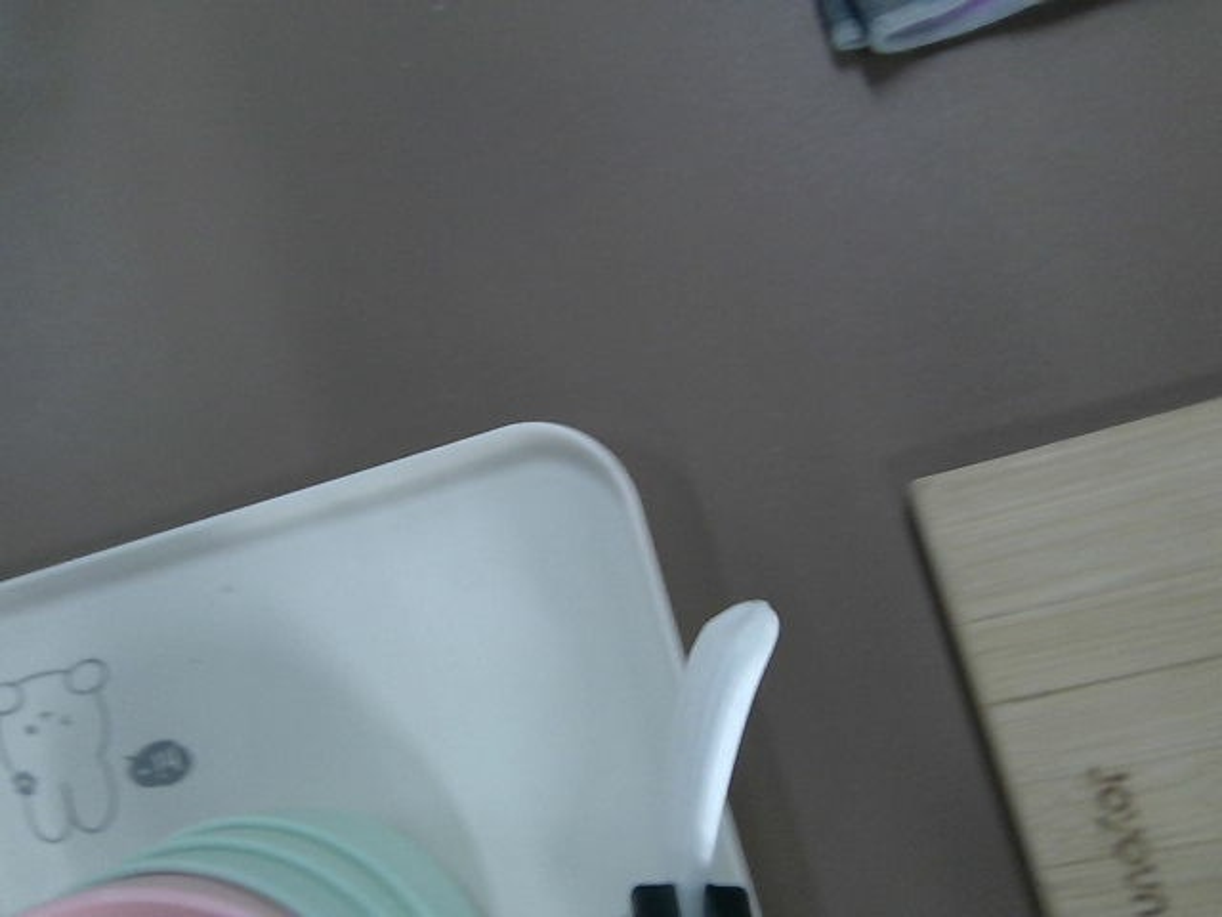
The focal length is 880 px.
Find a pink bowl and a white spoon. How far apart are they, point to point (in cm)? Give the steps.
Pink bowl: pixel (159, 889), depth ≈ 20.6 cm
White spoon: pixel (732, 648), depth ≈ 19.4 cm
Gap across the image ≈ 14.5 cm
Depth gap = 20.6 - 19.4 = 1.2 cm
Distance = √(gap across the image² + depth gap²) = √(14.5² + 1.2²) = 14.5 cm
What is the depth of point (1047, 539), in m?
0.234
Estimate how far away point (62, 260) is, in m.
0.341
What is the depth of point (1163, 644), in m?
0.226
